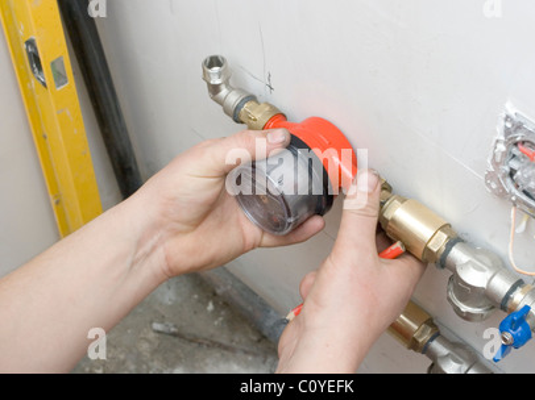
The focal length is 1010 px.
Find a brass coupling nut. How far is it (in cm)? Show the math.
Position in the image: (415, 228)
Edge pixels: (384, 204), (444, 249)
Size in the image = √((444 − 384)² + (249 − 204)²) = 75 px
Physical size ≈ 6.0 cm
Depth = focal length × physical size ÷ size in the image = 1010 × 6.0 ÷ 75 = 80.8 cm
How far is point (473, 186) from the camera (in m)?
0.768
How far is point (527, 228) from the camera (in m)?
0.754
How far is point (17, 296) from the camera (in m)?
0.841
